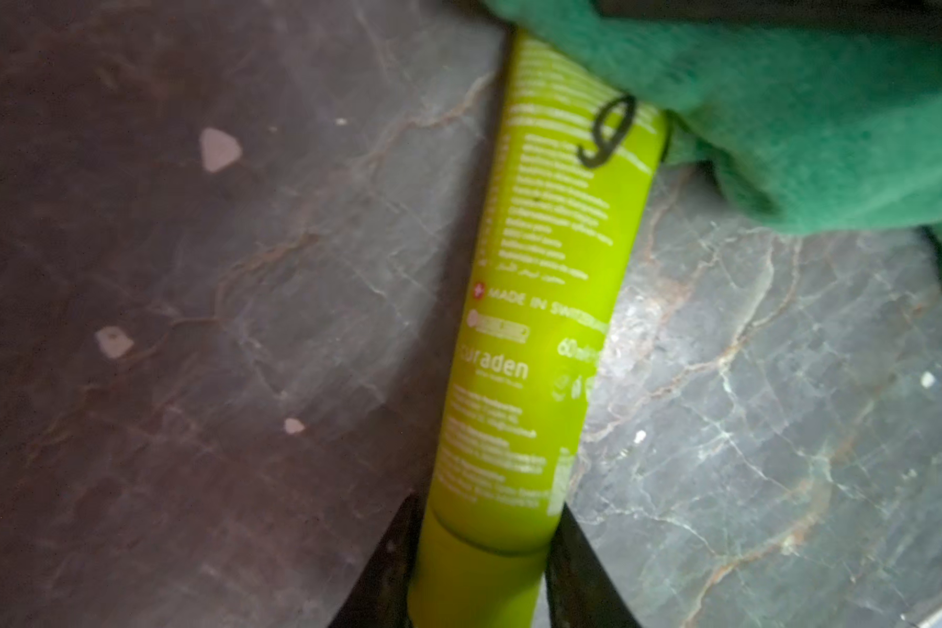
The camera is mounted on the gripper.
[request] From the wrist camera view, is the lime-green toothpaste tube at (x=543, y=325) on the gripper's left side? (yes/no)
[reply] no
